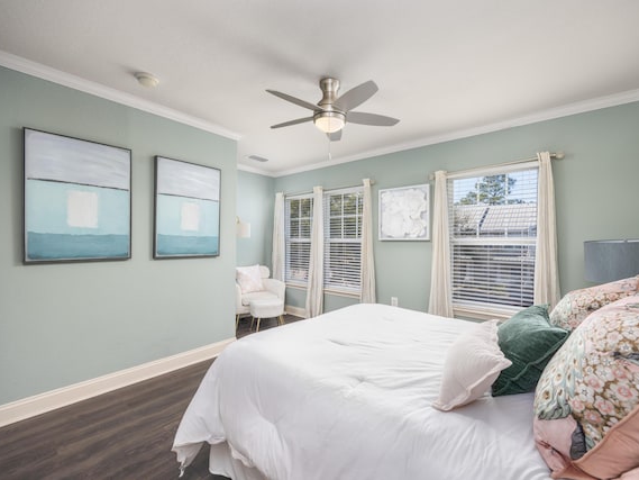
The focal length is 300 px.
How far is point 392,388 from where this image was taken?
4.36ft

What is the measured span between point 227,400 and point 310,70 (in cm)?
233

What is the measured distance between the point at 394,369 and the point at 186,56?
251cm

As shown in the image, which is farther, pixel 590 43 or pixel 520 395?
pixel 590 43

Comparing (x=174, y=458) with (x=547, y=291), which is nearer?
(x=174, y=458)

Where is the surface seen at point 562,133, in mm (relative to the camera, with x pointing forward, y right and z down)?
(2949, 2446, -1076)

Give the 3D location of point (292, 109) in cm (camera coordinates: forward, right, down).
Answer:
(307, -27, -132)

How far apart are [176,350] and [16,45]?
2830mm

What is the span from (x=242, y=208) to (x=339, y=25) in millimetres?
3932

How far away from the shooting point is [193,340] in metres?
3.48

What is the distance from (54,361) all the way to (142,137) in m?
2.09

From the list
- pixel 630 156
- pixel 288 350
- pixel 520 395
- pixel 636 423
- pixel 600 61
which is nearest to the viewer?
pixel 636 423

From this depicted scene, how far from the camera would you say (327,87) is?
2446 mm

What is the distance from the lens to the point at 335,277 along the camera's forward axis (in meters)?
5.02

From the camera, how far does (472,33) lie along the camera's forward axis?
6.21 feet

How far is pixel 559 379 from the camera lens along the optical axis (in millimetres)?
935

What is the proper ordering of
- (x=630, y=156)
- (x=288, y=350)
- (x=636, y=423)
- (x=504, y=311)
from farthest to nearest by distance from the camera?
1. (x=504, y=311)
2. (x=630, y=156)
3. (x=288, y=350)
4. (x=636, y=423)

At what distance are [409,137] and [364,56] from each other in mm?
1899

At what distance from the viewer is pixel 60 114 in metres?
2.56

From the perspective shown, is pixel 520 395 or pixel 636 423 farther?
pixel 520 395

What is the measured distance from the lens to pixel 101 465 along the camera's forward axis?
1.87m

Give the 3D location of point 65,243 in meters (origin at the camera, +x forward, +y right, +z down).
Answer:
(2.58, -2.08, 0.03)

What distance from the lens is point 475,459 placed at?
94cm
